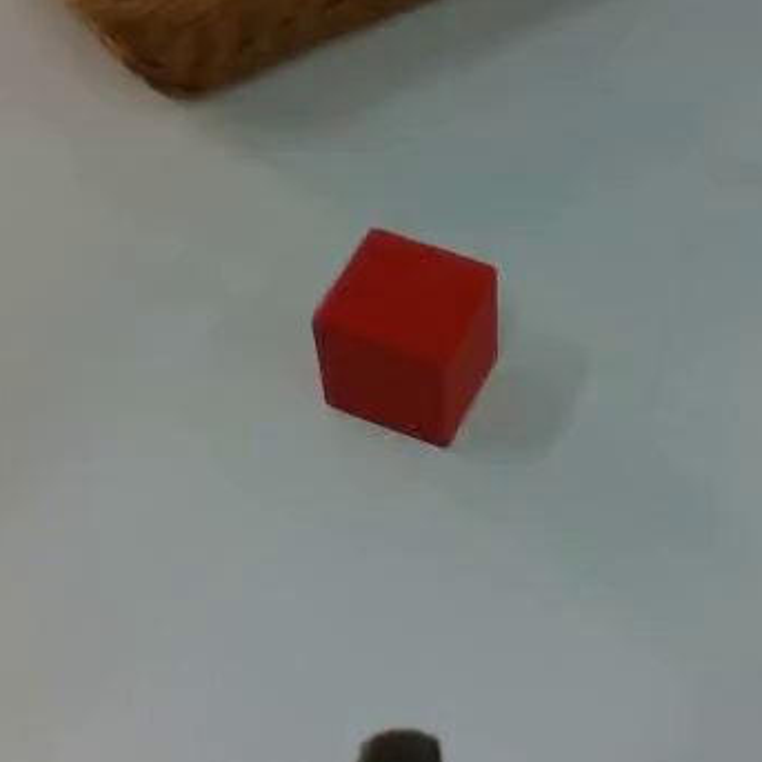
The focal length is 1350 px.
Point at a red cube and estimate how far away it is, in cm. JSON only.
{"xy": [407, 323], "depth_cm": 44.5}
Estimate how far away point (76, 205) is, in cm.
55.2
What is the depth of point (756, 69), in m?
0.60
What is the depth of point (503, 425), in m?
0.48
